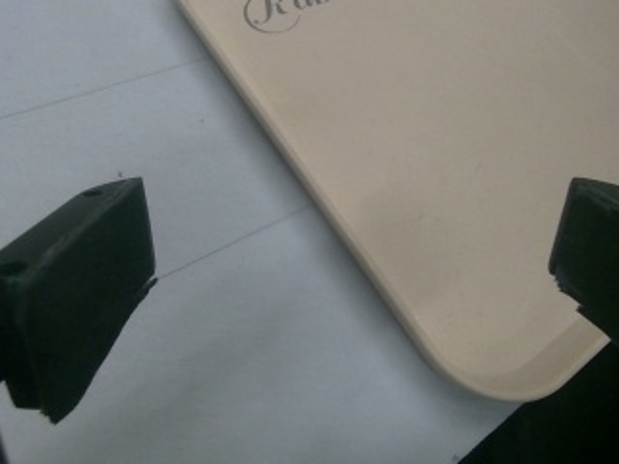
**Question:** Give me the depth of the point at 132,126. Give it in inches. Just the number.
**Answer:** 6.9

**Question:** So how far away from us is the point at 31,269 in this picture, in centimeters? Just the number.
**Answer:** 5.9

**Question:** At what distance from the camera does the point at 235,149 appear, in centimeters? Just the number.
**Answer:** 17.9

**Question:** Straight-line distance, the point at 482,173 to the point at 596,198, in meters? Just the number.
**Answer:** 0.119

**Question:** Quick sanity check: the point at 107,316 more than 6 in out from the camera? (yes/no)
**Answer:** no

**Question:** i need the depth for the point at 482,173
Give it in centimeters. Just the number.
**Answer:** 19.0

